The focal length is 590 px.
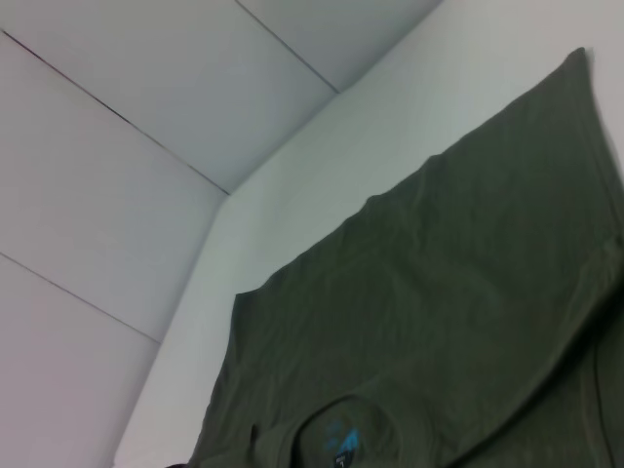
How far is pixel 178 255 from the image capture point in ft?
3.787

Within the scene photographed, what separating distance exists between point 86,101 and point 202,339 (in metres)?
0.565

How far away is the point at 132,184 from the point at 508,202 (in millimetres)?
854

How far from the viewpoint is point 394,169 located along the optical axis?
2.223ft

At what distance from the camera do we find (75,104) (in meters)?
1.127

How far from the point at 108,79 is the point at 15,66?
16.0cm

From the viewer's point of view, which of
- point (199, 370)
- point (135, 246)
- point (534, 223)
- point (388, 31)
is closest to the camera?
point (534, 223)

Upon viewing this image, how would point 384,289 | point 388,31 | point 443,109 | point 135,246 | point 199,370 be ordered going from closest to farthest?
point 384,289 < point 443,109 < point 199,370 < point 388,31 < point 135,246

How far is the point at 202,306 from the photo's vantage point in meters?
0.964

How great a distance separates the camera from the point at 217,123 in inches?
45.26

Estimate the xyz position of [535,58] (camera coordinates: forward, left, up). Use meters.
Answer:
(0.568, -0.207, 0.171)

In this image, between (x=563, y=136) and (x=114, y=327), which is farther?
(x=114, y=327)

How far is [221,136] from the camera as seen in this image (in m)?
1.173

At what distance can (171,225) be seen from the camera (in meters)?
1.170

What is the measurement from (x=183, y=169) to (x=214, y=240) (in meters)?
0.190

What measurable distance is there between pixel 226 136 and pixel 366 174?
20.16 inches

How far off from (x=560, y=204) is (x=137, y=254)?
0.848 metres

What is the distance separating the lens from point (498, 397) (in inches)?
14.18

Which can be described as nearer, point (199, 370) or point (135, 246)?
point (199, 370)

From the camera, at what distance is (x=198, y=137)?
46.59 inches

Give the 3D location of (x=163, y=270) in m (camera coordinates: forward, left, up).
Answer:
(1.120, 0.292, -0.064)

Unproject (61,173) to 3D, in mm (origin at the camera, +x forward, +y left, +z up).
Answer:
(1065, 457, 114)

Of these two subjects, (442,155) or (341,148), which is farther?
(341,148)
